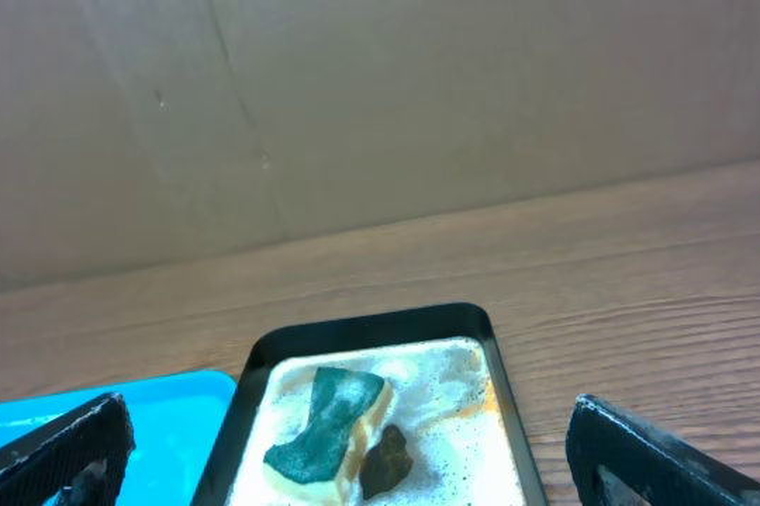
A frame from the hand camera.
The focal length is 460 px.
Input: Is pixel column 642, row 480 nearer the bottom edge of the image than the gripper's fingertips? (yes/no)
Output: Yes.
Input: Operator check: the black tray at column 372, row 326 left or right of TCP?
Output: To grasp the black tray at column 372, row 326, the jaws have to slide right.
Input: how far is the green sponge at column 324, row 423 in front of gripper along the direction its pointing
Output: The forward distance from the fingertips along the gripper's pointing direction to the green sponge at column 324, row 423 is 14.5cm.
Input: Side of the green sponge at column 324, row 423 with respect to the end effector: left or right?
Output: To center on the green sponge at column 324, row 423, the arm must translate left.
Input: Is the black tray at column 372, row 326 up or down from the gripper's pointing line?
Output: To aim directly at the black tray at column 372, row 326, the end effector must shift, in its own frame, down.
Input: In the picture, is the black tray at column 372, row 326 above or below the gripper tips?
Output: In the picture, the black tray at column 372, row 326 is above the gripper tips.
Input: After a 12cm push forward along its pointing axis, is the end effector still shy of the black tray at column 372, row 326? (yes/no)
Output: Yes.
